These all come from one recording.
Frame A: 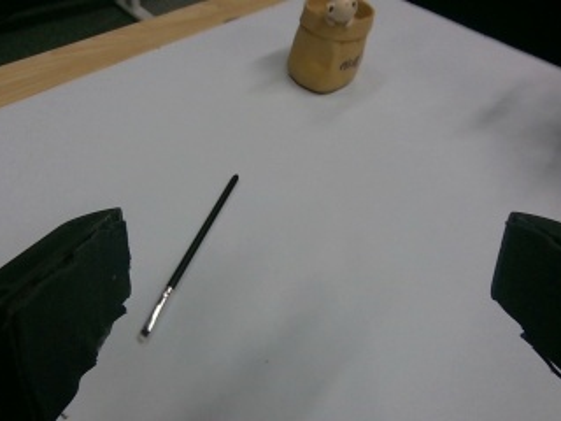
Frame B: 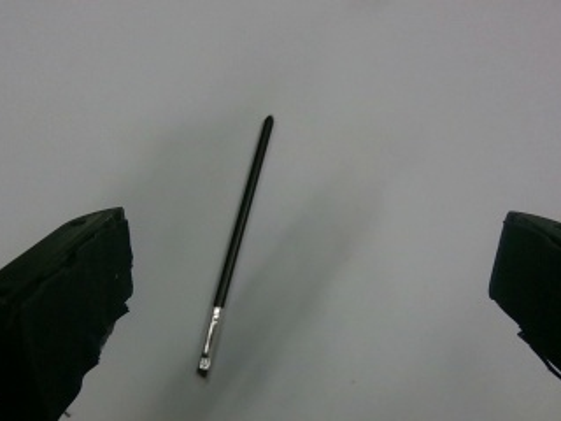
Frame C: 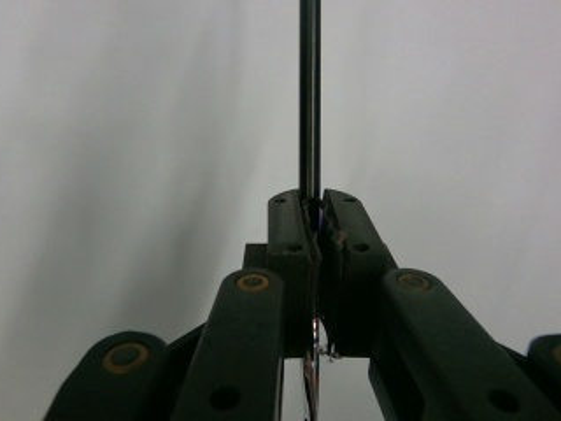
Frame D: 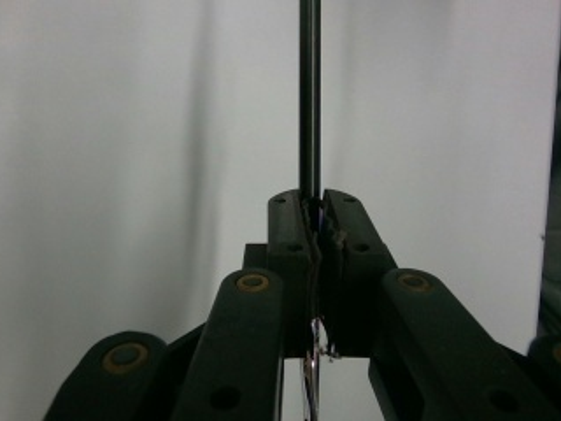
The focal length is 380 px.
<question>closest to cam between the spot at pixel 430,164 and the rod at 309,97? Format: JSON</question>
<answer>{"result": "rod at 309,97"}</answer>
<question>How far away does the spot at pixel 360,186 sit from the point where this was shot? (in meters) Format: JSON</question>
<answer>{"result_m": 0.199}</answer>
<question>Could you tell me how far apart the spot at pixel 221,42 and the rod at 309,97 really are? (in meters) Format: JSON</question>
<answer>{"result_m": 0.119}</answer>
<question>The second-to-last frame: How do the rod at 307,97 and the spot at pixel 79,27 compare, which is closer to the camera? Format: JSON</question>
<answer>{"result": "rod at 307,97"}</answer>
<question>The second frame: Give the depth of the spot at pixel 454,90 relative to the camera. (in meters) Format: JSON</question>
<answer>{"result_m": 0.244}</answer>
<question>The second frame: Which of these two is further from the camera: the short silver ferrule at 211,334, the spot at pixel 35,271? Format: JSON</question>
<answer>{"result": "short silver ferrule at 211,334"}</answer>
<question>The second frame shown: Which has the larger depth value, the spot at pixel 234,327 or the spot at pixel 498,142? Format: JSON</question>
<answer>{"result": "spot at pixel 498,142"}</answer>
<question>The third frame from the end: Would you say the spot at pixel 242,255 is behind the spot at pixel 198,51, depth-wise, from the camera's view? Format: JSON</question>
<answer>{"result": false}</answer>
